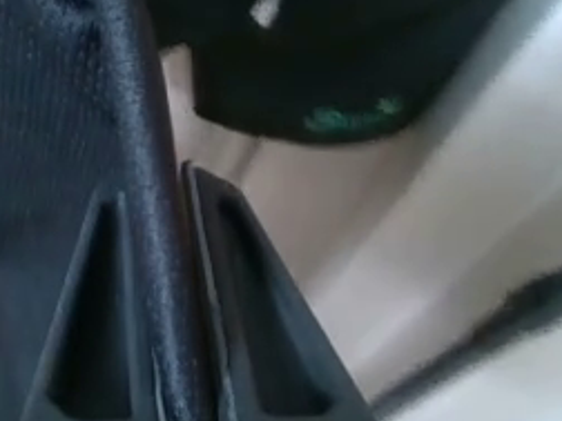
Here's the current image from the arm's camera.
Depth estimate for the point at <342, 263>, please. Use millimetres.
Around 962 mm.
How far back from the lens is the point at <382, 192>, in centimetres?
I'd estimate 86.0 cm.
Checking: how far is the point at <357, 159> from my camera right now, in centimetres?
87.3 cm, roughly.
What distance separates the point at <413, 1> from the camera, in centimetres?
It's 61.3 cm away.
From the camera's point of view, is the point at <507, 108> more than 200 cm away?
Nope
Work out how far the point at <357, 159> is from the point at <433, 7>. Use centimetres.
The distance is about 27.3 cm.
